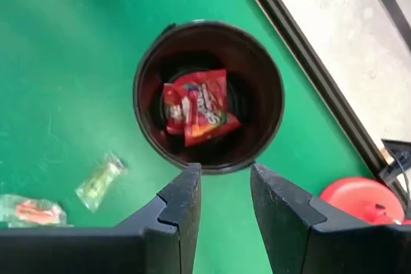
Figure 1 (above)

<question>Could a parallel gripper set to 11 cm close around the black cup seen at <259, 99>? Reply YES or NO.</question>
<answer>NO.</answer>
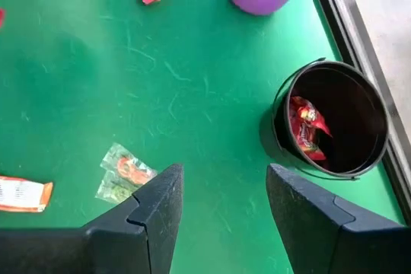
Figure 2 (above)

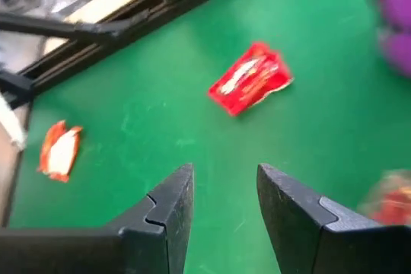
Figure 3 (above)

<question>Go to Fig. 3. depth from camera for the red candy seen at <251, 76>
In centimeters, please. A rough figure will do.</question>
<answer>~26 cm.</answer>
